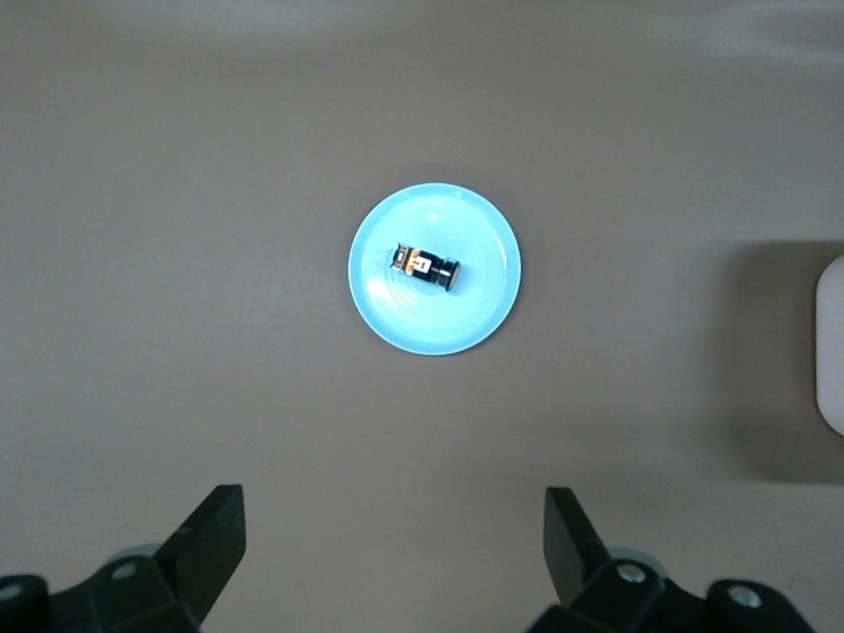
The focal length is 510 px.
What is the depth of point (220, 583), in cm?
13.6
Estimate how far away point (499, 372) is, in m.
0.562
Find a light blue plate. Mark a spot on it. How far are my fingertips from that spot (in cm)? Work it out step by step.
Where the fingertips would meet: pixel (394, 515), depth ~ 16.4 cm
Light blue plate: pixel (446, 220), depth ~ 56.4 cm
Forward = object depth - fingertip depth = 56.4 - 16.4 = 40.0 cm
Right of the fingertips ~ 3.3 cm
Down from the fingertips ~ -17.4 cm
Total distance = sqrt(forward**2 + right**2 + down**2) = sqrt(40.0**2 + 3.3**2 + (-17.4)**2) = 43.7 cm
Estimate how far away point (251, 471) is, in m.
0.574
